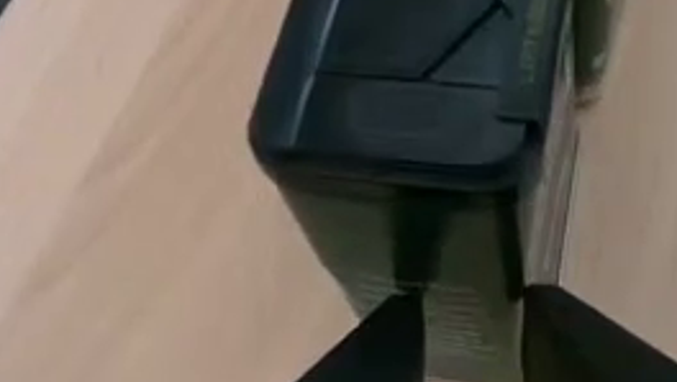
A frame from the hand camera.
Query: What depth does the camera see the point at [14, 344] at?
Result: 18 cm
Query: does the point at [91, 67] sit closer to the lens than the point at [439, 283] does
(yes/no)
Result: no
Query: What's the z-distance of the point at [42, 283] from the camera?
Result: 18 cm
